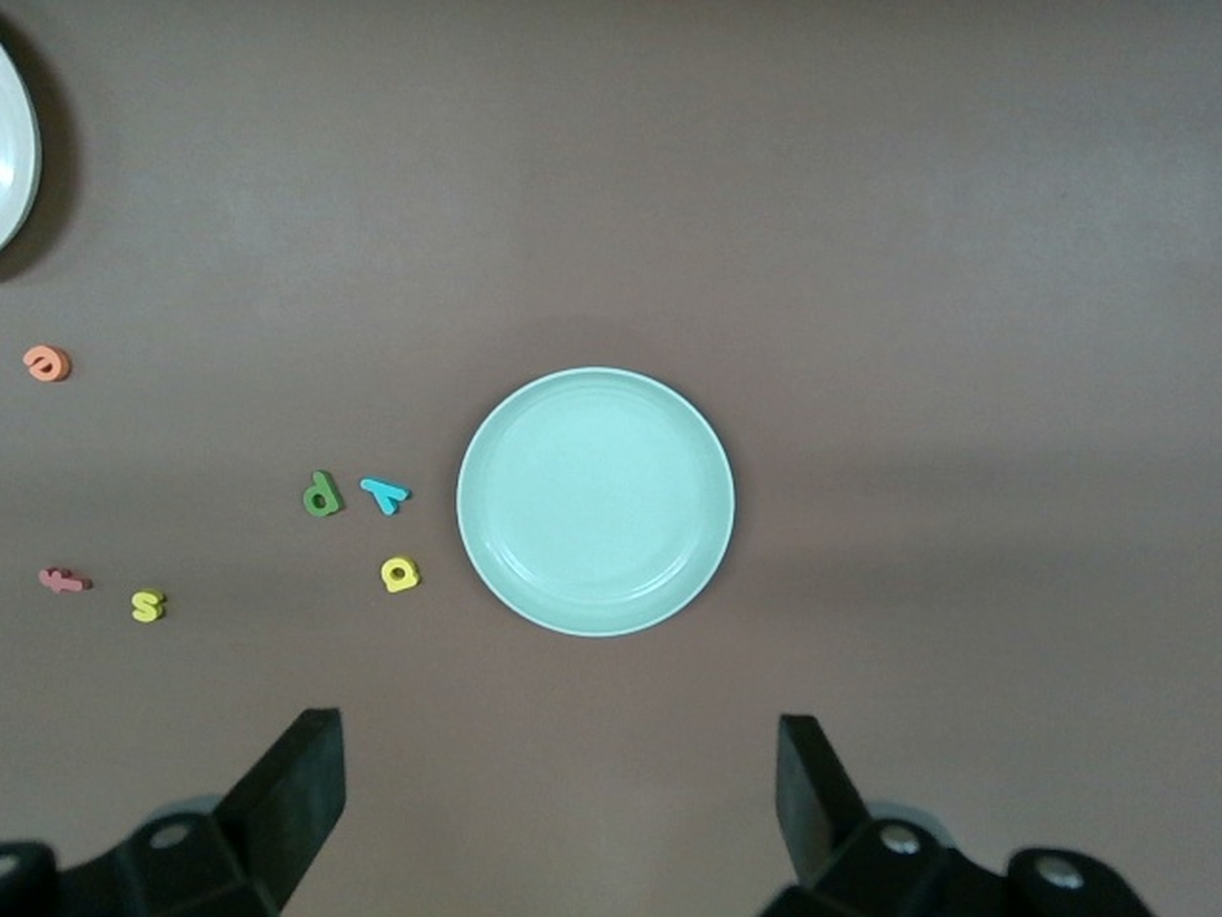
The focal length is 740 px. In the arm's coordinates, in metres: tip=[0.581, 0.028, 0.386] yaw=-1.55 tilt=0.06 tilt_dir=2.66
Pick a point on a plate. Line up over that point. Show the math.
Plate: at (596, 486)
Going straight down, the gripper lands at: (610, 455)
Error right in the image ≈ -0.010 m
Error up in the image ≈ -0.024 m
Image right, in the arm's axes = (cos(yaw), sin(yaw)) = (cos(-1.55), sin(-1.55)) = (0.021, -1.000)
Image up, in the arm's axes = (-sin(yaw), cos(yaw)) = (1.000, 0.021)
Move = error right × image right + error up × image up = -0.010 × (0.021, -1.000) + (-0.024) × (1.000, 0.021) = (-0.024, 0.009) m
Goal = tip + move = (0.581, 0.028) + (-0.024, 0.009) = (0.557, 0.037) m
Length of the move = √((-0.024)² + 0.009²) = 0.026 m
Lined up to begin with (within 0.02 m)? 0.026 ≥ 0.02, so no
